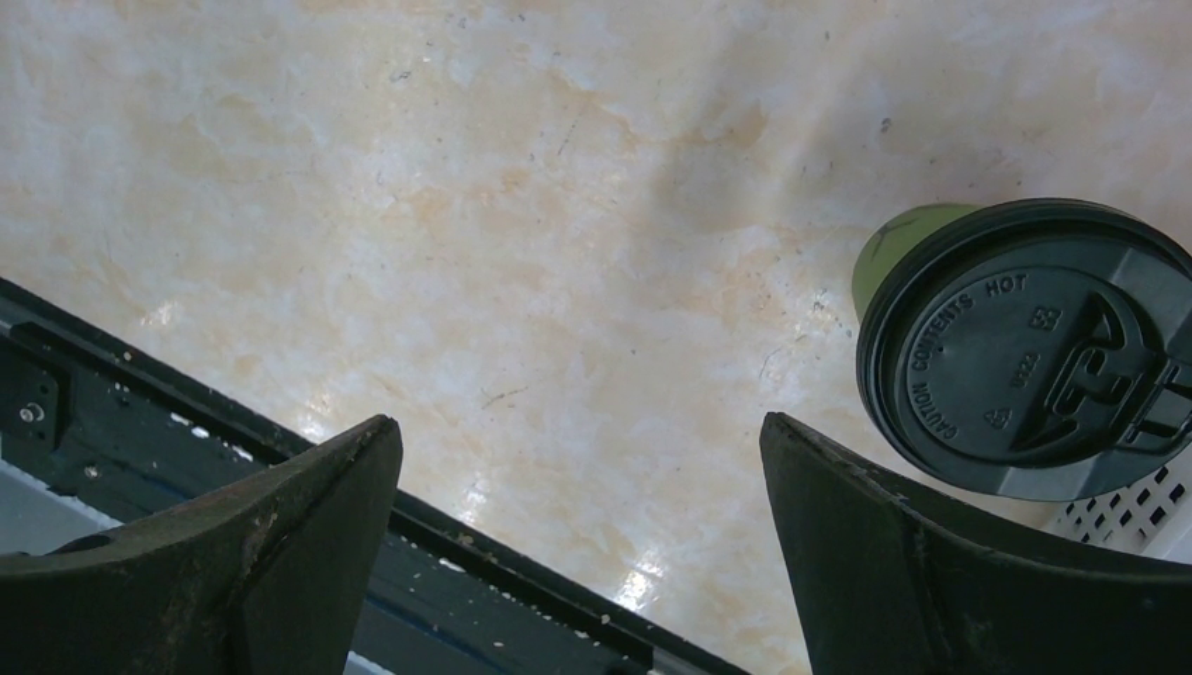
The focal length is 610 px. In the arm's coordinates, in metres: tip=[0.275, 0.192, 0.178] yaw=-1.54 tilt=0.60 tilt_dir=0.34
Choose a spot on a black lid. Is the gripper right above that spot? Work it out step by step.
Black lid: at (1024, 350)
Going straight down, the gripper lands at: (653, 286)
Offset right in the picture ≈ 0.115 m
Offset up in the picture ≈ 0.013 m (as if seen from straight overhead; perspective puts the point's pixel below the landing spot)
Picture right, in the arm's axes = (cos(yaw), sin(yaw)) = (cos(-1.54), sin(-1.54)) = (0.031, -1.000)
Picture up, in the arm's axes = (-sin(yaw), cos(yaw)) = (1.000, 0.031)
Move = offset right · picture right + offset up · picture up = 0.115 · (0.031, -1.000) + 0.013 · (1.000, 0.031) = (0.017, -0.115) m
Goal = tip + move = (0.275, 0.192) + (0.017, -0.115) = (0.292, 0.077) m
Distance to move = √(0.017² + (-0.115)²) = 0.116 m
Lined up (within 0.02 m)? 0.116 ≥ 0.02, so no
